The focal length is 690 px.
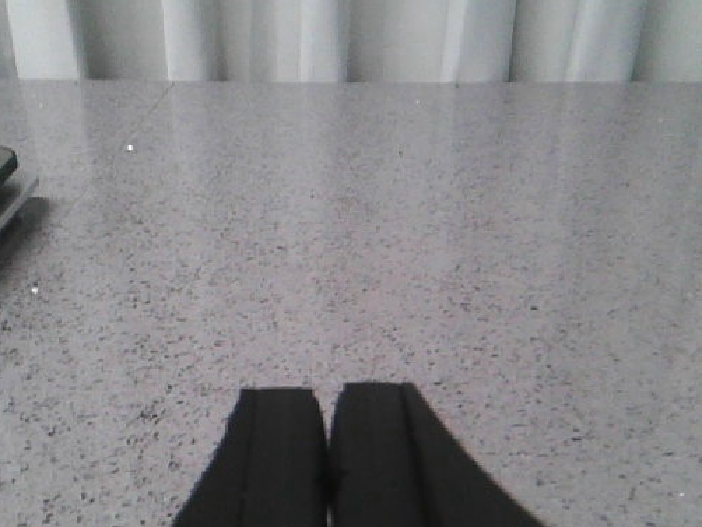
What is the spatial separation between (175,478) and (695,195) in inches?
14.05

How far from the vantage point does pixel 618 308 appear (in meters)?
0.31

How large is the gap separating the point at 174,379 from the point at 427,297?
12.1 centimetres

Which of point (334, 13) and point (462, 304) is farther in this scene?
point (334, 13)

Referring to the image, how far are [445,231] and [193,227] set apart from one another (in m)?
0.14

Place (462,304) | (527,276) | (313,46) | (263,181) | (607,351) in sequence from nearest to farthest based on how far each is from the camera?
1. (607,351)
2. (462,304)
3. (527,276)
4. (263,181)
5. (313,46)

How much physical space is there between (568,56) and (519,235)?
37.9 centimetres

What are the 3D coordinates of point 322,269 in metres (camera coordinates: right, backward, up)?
(-0.014, -0.336, -0.003)

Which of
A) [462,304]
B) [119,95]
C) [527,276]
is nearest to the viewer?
[462,304]

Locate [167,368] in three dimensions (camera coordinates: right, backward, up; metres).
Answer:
(-0.071, -0.264, -0.041)

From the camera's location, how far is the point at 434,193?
423mm

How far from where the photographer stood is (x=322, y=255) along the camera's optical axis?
0.35 m

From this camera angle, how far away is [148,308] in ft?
0.99

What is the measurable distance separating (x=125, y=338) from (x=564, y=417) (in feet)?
0.56

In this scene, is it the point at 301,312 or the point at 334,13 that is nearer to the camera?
the point at 301,312

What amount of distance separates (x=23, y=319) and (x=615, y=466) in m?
0.24

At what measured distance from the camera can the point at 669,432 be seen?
244mm

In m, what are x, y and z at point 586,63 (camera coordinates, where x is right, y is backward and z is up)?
(0.226, -0.679, 0.193)

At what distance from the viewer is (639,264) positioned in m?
0.35

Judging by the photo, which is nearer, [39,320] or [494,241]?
[39,320]

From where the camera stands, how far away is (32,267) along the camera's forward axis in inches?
12.91

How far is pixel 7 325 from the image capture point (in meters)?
0.28

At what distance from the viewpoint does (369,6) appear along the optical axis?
2.186 feet
